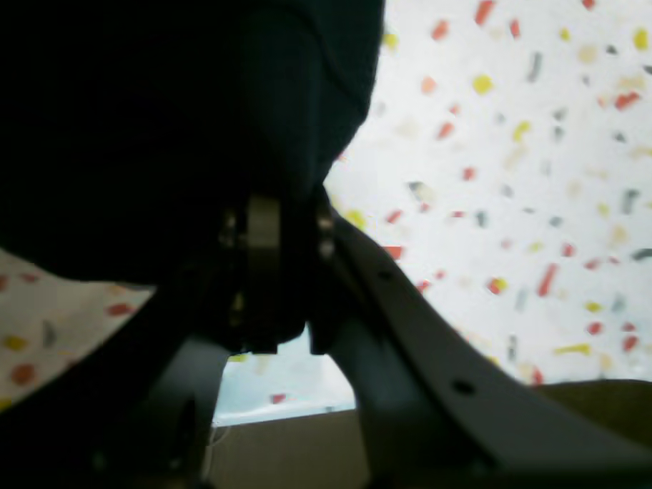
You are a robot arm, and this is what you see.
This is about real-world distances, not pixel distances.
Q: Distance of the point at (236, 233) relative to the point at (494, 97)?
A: 17.2 cm.
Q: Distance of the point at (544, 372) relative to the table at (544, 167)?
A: 12.2 cm.
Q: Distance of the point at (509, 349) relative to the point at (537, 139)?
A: 11.8 cm.
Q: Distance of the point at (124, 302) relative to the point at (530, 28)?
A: 23.8 cm.
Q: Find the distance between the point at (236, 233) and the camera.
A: 9.4 cm.
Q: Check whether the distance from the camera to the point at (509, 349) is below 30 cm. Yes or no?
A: Yes.
